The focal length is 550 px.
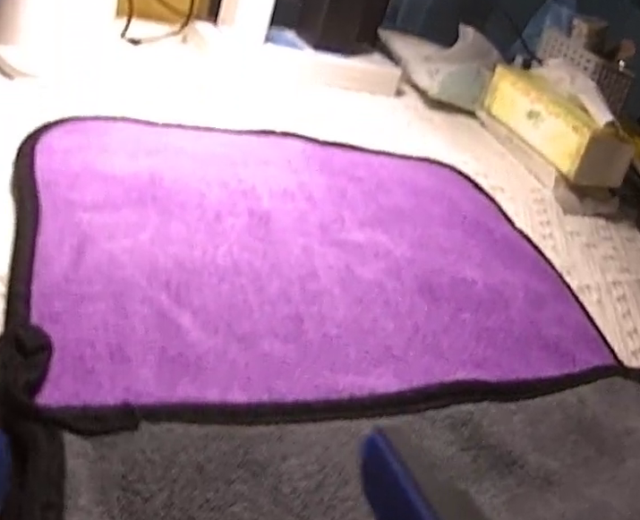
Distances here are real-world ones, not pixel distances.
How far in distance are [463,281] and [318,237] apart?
0.079 metres

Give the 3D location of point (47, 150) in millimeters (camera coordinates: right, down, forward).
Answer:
(-130, -56, 242)

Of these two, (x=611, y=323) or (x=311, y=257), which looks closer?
(x=311, y=257)

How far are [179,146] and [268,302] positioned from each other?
0.121 metres

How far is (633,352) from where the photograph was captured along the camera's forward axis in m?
0.299

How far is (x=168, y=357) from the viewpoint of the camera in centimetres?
17.3

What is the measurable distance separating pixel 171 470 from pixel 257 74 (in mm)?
349

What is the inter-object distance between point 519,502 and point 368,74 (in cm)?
39.2

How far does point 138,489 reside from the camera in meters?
0.125

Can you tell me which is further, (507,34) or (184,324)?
(507,34)

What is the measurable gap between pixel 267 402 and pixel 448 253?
0.515 ft

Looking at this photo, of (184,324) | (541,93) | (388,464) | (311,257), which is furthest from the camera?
(541,93)

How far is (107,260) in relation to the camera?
0.197 meters

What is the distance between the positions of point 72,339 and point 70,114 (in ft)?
0.563

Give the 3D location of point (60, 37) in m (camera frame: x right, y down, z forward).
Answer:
(-0.168, -0.157, 0.323)

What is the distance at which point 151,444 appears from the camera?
0.445 ft

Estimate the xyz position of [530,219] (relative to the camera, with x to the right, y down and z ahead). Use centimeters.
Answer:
(15.8, -3.1, 38.8)

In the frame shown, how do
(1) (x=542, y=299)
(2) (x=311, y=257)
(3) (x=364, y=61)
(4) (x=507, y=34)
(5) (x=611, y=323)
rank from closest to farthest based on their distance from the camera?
(2) (x=311, y=257) < (1) (x=542, y=299) < (5) (x=611, y=323) < (3) (x=364, y=61) < (4) (x=507, y=34)

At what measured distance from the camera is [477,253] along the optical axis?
30.3 cm

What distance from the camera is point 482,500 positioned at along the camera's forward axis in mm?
166

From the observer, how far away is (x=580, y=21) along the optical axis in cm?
51.4

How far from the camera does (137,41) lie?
397mm

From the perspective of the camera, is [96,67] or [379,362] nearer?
[379,362]
